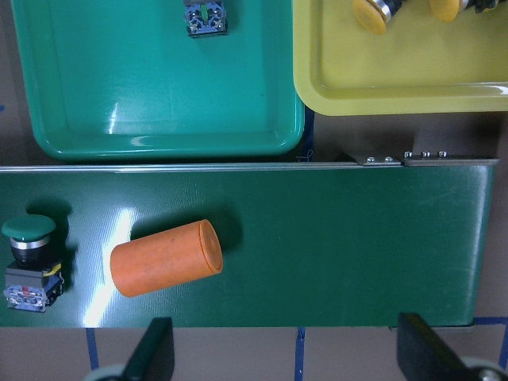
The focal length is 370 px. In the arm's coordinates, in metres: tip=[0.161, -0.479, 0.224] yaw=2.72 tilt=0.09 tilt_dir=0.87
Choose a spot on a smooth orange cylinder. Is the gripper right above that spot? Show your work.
Smooth orange cylinder: pixel (182, 254)
Going straight down, the gripper lands at: (274, 222)
Gap right in the picture ≈ -0.074 m
Gap up in the picture ≈ -0.017 m
Picture right, in the arm's axes = (cos(yaw), sin(yaw)) = (cos(2.72), sin(2.72)) = (-0.912, 0.409)
Picture up, in the arm's axes = (-sin(yaw), cos(yaw)) = (-0.409, -0.912)
Move = gap right × picture right + gap up × picture up = -0.074 × (-0.912, 0.409) + (-0.017) × (-0.409, -0.912) = (0.074, -0.015) m
Target = tip + move = (0.161, -0.479) + (0.074, -0.015) = (0.235, -0.494) m
Length of the move = √(0.074² + (-0.015)²) = 0.076 m
Lined up (within 0.02 m)? 0.076 ≥ 0.02, so no
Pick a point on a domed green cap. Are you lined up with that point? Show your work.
Domed green cap: pixel (28, 228)
Going straight down, the gripper lands at: (274, 222)
Gap right in the picture ≈ -0.203 m
Gap up in the picture ≈ 0.004 m
Picture right, in the arm's axes = (cos(yaw), sin(yaw)) = (cos(2.72), sin(2.72)) = (-0.912, 0.409)
Picture up, in the arm's axes = (-sin(yaw), cos(yaw)) = (-0.409, -0.912)
Move = gap right × picture right + gap up × picture up = -0.203 × (-0.912, 0.409) + 0.004 × (-0.409, -0.912) = (0.184, -0.087) m
Target = tip + move = (0.161, -0.479) + (0.184, -0.087) = (0.345, -0.566) m
Length of the move = √(0.184² + (-0.087)²) = 0.204 m
Lined up (within 0.02 m)? 0.204 ≥ 0.02, so no
